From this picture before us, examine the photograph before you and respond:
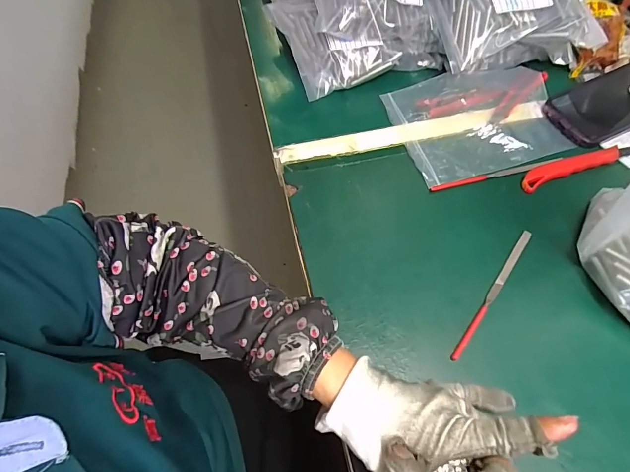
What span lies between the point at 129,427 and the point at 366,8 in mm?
491

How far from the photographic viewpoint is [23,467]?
0.529ft

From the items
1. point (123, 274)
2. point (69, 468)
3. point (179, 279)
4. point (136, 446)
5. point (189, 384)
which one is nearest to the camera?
point (69, 468)

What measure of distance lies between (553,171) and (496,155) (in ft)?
0.198

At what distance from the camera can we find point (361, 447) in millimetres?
240

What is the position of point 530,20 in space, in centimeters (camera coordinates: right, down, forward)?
(25.7, -25.8, 45.3)

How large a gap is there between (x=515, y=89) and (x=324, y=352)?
16.70 inches

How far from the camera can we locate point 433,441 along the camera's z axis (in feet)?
0.752

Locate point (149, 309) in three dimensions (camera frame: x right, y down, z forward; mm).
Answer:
(-126, 56, 289)

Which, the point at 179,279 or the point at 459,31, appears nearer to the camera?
the point at 179,279

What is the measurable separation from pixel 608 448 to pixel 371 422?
19.2 centimetres

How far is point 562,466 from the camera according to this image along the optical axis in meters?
0.276

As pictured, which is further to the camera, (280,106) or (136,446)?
(280,106)

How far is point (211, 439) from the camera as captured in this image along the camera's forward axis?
39.4 centimetres

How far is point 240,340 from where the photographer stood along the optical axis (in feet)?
0.907

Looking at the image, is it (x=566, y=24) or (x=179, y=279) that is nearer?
(x=179, y=279)

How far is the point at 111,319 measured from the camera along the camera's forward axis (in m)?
0.268

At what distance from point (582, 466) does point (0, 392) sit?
36.1cm

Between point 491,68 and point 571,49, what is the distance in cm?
10.5

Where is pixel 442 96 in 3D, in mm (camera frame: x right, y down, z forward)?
(158, -174, 471)

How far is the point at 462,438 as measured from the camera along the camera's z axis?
0.744ft

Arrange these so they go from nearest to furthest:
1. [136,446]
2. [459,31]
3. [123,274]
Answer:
[136,446], [123,274], [459,31]

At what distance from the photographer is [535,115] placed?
1.540ft
